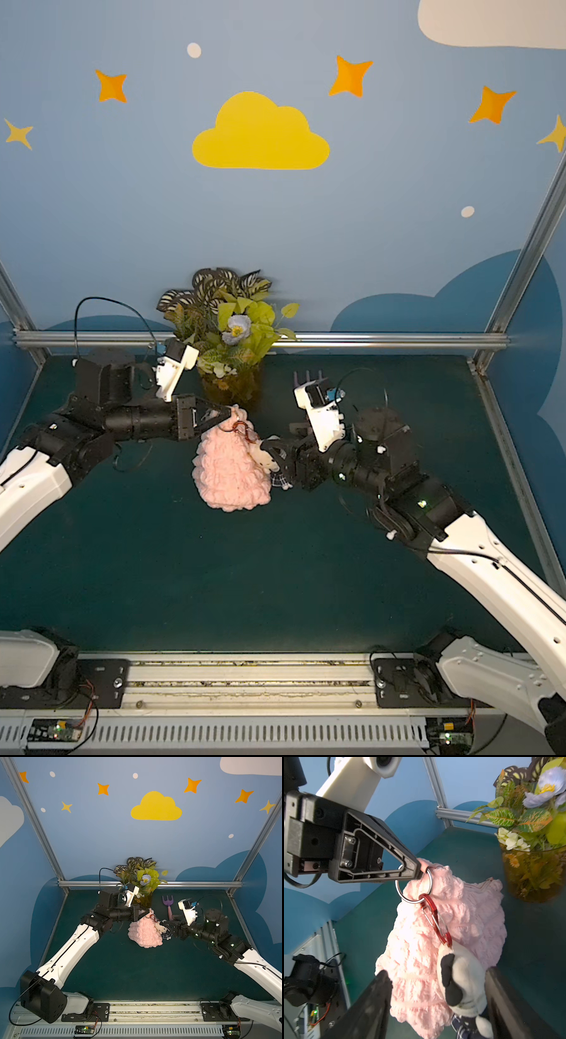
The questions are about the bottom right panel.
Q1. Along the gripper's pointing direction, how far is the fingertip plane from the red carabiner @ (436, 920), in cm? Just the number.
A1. 6.1

